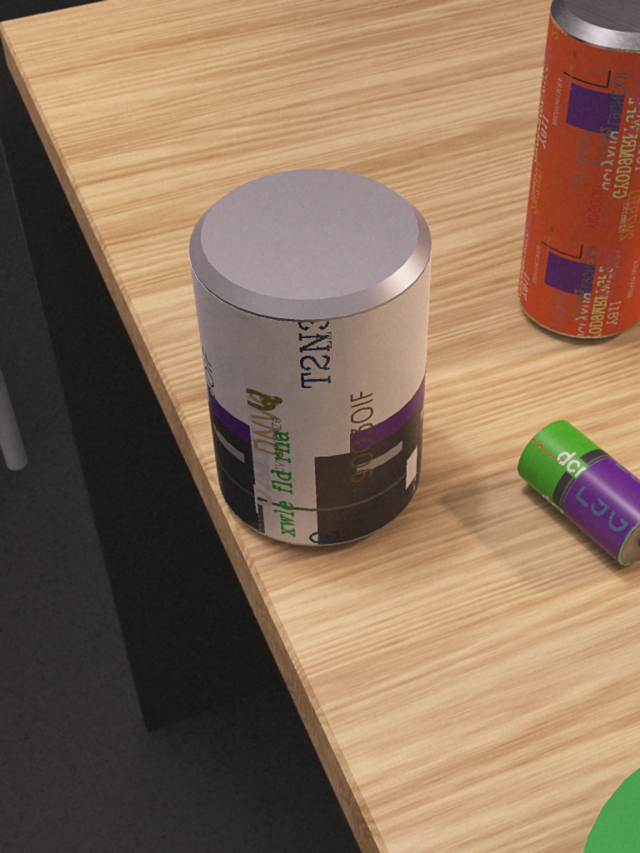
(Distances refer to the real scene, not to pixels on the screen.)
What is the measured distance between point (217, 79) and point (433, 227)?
6.81 inches

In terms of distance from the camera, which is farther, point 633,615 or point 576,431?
point 576,431

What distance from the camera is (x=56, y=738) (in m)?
1.341

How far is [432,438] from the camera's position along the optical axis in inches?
17.96

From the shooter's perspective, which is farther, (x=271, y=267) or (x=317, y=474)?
(x=317, y=474)

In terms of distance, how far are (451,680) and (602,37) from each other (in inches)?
8.52

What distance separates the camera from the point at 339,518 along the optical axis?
1.335 ft

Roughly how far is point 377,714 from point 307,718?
3.0cm

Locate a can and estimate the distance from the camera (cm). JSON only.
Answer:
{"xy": [314, 351], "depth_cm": 35.2}

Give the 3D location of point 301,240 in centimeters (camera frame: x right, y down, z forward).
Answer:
(-0.6, -5.6, 36.3)

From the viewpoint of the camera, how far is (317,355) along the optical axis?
1.159 feet

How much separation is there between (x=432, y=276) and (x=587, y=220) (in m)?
0.093

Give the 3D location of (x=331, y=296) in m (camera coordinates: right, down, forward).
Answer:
(0.003, -0.037, 0.344)

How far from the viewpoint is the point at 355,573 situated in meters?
0.413

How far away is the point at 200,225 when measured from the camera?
0.372m

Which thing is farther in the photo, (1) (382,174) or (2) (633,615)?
(1) (382,174)

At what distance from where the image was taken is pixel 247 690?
4.475 feet

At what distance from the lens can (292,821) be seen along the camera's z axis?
1.264 meters
